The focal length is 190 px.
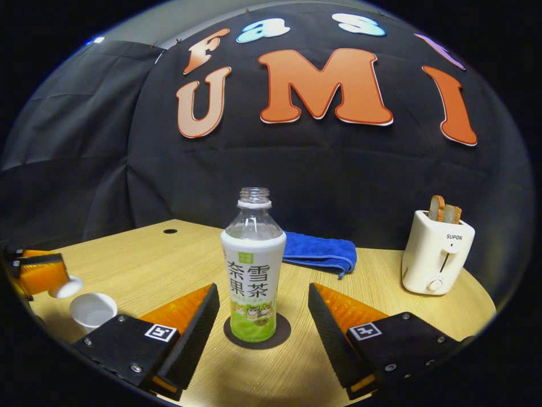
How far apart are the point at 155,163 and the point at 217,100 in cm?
45.8

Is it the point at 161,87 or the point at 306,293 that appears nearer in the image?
the point at 306,293

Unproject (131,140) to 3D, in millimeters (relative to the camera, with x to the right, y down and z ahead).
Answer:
(-798, -425, 770)

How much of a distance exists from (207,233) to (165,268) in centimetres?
25.7

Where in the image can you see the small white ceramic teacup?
(93, 310)

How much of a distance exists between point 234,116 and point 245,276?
0.54 meters

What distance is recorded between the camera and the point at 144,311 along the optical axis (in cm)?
19.5

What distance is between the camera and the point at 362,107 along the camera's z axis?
1.147 feet

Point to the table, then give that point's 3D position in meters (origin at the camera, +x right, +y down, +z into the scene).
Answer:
(151, 255), at (-0.324, 0.159, 0.402)

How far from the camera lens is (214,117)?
54.2cm

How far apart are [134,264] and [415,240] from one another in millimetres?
654

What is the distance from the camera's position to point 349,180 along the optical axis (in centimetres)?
42.4

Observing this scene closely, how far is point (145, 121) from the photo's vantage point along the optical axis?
0.72m

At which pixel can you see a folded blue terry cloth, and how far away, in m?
(320,252), 0.403 m

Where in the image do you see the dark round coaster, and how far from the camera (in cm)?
(278, 335), 18.8 cm

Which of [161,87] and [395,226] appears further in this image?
[161,87]

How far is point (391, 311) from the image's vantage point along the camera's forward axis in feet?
0.68

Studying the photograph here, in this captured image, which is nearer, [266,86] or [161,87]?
[266,86]

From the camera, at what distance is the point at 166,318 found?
75 millimetres

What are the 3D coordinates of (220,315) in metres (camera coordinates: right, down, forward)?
(-0.075, 0.196, 0.225)

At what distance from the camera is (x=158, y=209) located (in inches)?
30.06
